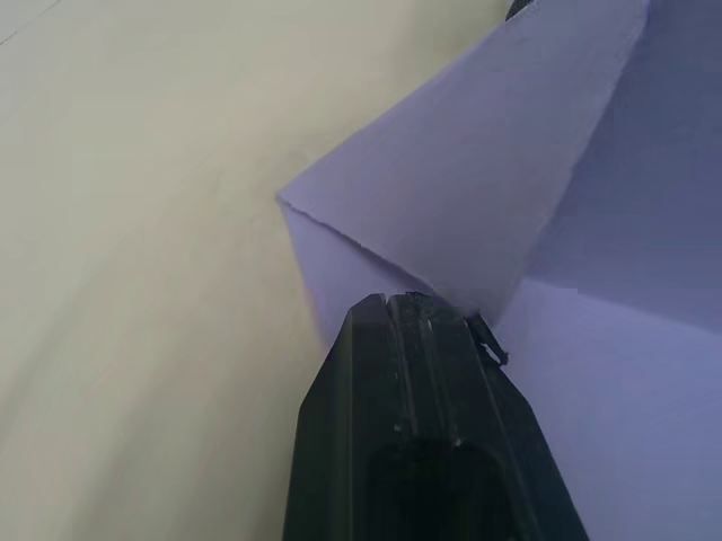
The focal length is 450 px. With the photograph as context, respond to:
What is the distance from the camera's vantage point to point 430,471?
0.06 metres

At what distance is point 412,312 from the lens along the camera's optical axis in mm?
76

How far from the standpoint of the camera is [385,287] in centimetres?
10.5

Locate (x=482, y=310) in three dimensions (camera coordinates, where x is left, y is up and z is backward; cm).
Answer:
(-2.6, -0.9, -9.6)

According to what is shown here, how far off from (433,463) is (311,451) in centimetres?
1.6

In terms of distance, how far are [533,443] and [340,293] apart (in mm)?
63

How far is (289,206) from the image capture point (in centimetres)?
13.5

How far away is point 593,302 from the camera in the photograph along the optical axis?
112 millimetres

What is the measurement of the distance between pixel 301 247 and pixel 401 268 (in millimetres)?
33

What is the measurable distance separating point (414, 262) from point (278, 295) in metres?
0.04

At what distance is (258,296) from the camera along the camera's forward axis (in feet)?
0.40

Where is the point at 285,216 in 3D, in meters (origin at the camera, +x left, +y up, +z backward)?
(0.023, 0.016, -0.134)

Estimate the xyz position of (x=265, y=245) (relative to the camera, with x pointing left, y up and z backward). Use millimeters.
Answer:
(28, 7, -131)

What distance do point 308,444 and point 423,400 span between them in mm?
17

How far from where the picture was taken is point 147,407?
114 millimetres

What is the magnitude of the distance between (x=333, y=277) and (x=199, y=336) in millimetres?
41

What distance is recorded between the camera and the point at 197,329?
0.400 feet

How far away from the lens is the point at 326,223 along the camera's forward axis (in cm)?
12.5
